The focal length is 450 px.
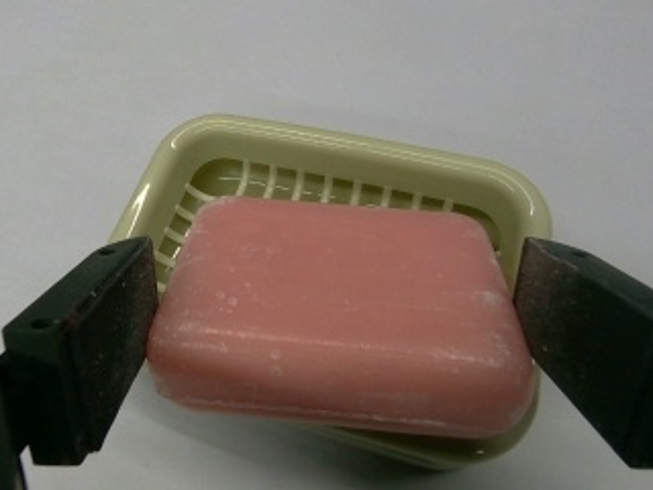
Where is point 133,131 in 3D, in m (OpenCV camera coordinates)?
(-0.084, -0.049, 0.187)

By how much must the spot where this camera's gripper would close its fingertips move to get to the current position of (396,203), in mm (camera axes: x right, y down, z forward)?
(22, -20, 35)

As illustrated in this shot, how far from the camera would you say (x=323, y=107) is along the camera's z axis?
0.188 metres

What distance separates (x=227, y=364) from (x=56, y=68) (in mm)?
204

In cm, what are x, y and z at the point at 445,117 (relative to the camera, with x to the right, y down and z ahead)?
(4.8, -5.2, 18.3)

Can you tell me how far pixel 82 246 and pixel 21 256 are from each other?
2.5 cm

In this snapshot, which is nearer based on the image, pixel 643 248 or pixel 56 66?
pixel 643 248

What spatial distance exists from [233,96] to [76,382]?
0.511 ft

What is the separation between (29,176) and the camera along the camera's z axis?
0.179 m

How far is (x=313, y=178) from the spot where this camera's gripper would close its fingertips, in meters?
0.047

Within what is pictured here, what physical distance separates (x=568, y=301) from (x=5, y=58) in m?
0.265

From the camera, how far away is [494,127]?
0.590ft

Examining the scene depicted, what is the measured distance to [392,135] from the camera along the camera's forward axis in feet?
0.593

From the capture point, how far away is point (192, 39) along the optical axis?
0.210 meters

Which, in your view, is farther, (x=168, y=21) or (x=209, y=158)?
(x=168, y=21)

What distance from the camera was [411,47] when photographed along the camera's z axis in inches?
7.91

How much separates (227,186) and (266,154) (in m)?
0.019

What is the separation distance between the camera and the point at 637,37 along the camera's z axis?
0.644ft

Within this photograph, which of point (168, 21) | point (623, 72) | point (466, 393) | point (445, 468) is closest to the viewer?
point (466, 393)

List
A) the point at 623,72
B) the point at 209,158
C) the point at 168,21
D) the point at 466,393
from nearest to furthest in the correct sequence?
the point at 466,393 < the point at 209,158 < the point at 623,72 < the point at 168,21

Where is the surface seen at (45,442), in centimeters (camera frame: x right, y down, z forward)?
(-4.2, 3.0, 6.3)

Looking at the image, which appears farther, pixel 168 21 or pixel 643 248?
pixel 168 21

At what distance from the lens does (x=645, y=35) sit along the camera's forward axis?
0.645ft

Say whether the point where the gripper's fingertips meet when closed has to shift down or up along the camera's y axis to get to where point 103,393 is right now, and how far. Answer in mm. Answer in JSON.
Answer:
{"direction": "down", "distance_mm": 18}

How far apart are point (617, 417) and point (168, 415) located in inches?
4.62

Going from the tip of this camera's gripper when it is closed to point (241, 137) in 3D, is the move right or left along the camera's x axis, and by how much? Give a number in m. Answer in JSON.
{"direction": "left", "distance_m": 0.029}

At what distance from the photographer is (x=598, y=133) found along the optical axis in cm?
17.6
